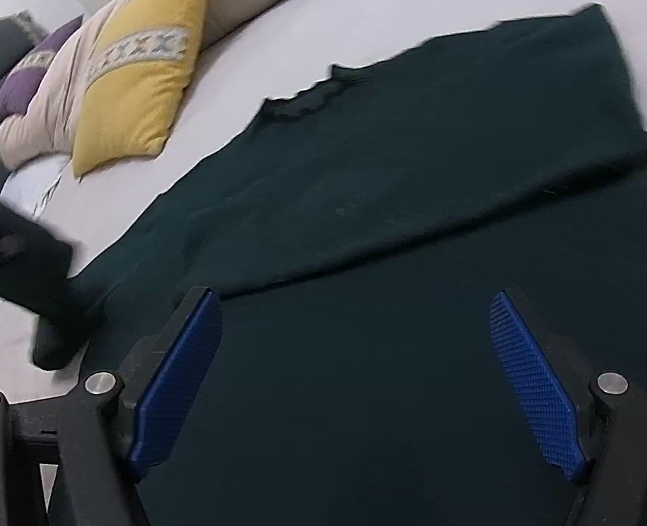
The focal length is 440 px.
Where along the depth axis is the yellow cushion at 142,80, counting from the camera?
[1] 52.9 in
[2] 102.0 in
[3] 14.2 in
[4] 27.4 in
[4] 27.4 in
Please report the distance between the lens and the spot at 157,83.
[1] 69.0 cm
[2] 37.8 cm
[1] 69.0 cm
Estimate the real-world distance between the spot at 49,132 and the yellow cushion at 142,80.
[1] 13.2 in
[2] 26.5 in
[2] 26.5 in
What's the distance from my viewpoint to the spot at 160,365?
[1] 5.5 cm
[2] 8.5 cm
[2] 8.5 cm
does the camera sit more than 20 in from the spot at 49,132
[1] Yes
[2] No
[1] Yes
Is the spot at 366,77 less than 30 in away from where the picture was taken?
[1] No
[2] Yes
[2] Yes
